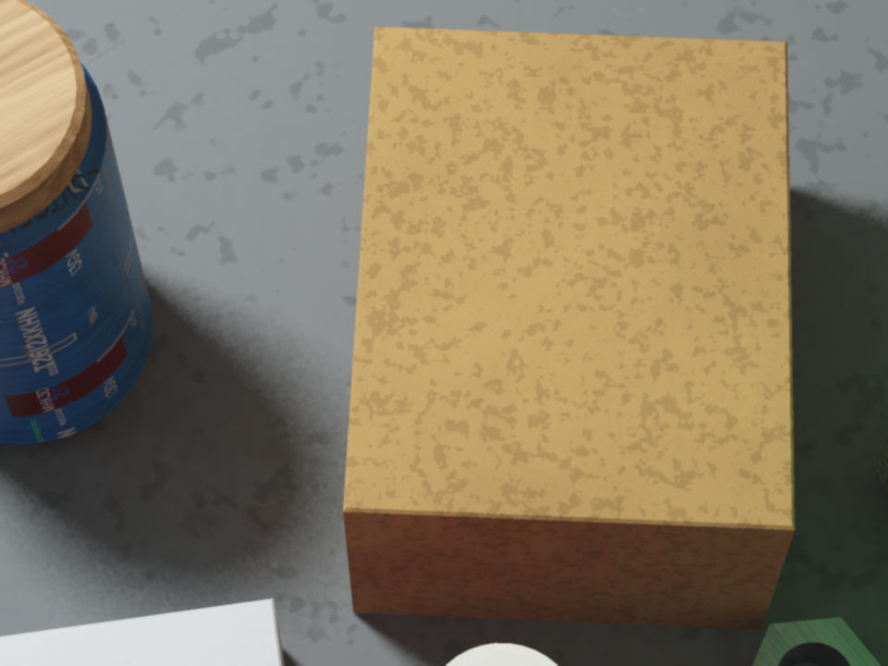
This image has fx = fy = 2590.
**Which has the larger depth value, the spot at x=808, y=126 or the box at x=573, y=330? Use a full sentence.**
Checking the spot at x=808, y=126 against the box at x=573, y=330, the farther from the camera turns out to be the spot at x=808, y=126.

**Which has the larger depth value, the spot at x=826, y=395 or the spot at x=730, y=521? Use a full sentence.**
Checking the spot at x=826, y=395 against the spot at x=730, y=521, the farther from the camera turns out to be the spot at x=826, y=395.

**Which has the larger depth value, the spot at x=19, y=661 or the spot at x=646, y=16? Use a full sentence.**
Checking the spot at x=19, y=661 against the spot at x=646, y=16, the farther from the camera turns out to be the spot at x=646, y=16.

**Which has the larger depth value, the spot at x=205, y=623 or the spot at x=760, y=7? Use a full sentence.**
Checking the spot at x=205, y=623 against the spot at x=760, y=7, the farther from the camera turns out to be the spot at x=760, y=7.

